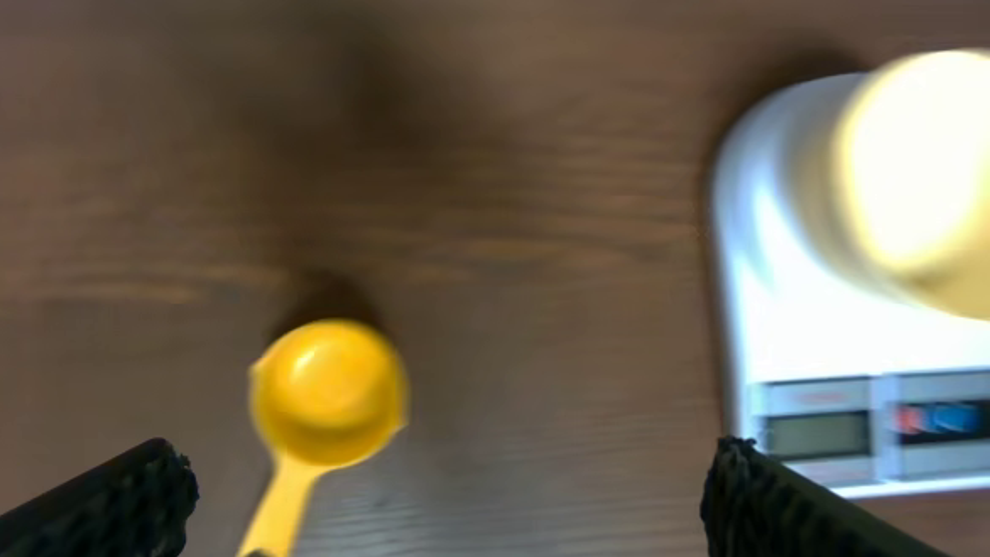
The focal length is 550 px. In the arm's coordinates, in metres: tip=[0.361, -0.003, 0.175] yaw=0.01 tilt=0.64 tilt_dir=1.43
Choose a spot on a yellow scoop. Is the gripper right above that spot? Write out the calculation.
Yellow scoop: pixel (326, 375)
Going straight down, the gripper lands at: (410, 414)
Gap right in the picture ≈ -0.042 m
Gap up in the picture ≈ 0.018 m
Picture right, in the arm's axes = (cos(yaw), sin(yaw)) = (cos(0.01), sin(0.01)) = (1.000, 0.010)
Picture up, in the arm's axes = (-sin(yaw), cos(yaw)) = (-0.010, 1.000)
Move = gap right · picture right + gap up · picture up = -0.042 · (1.000, 0.010) + 0.018 · (-0.010, 1.000) = (-0.042, 0.018) m
Target = tip + move = (0.361, -0.003) + (-0.042, 0.018) = (0.319, 0.015) m
Length of the move = √((-0.042)² + 0.018²) = 0.046 m
Lined up (within 0.02 m)? 0.046 ≥ 0.02, so no
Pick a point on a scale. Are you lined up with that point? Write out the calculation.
Scale: pixel (857, 400)
Going straight down, the gripper lands at: (410, 414)
Gap right in the picture ≈ 0.228 m
Gap up in the picture ≈ 0.009 m
Picture right, in the arm's axes = (cos(yaw), sin(yaw)) = (cos(0.01), sin(0.01)) = (1.000, 0.010)
Picture up, in the arm's axes = (-sin(yaw), cos(yaw)) = (-0.010, 1.000)
Move = gap right · picture right + gap up · picture up = 0.228 · (1.000, 0.010) + 0.009 · (-0.010, 1.000) = (0.228, 0.011) m
Target = tip + move = (0.361, -0.003) + (0.228, 0.011) = (0.589, 0.008) m
Length of the move = √(0.228² + 0.011²) = 0.228 m
Lined up (within 0.02 m)? 0.228 ≥ 0.02, so no
